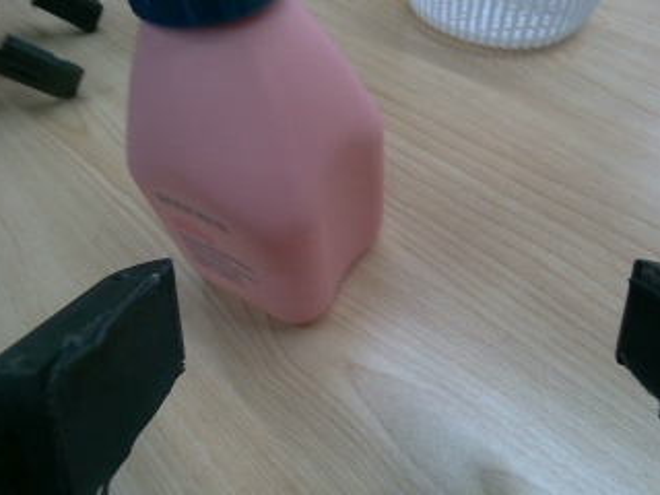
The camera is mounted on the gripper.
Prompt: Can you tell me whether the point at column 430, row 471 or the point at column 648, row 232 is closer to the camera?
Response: From the camera's viewpoint, the closer of the point at column 430, row 471 and the point at column 648, row 232 is the point at column 430, row 471.

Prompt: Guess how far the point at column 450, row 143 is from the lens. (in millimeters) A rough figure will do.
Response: Along the camera's viewing axis, the point at column 450, row 143 is 231 mm out.

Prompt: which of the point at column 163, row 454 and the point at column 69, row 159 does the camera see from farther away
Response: Depth comparison of the point at column 163, row 454 and the point at column 69, row 159: the farther is the point at column 69, row 159.

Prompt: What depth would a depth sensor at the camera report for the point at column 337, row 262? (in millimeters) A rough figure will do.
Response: The estimated depth of the point at column 337, row 262 from the camera is 166 mm.

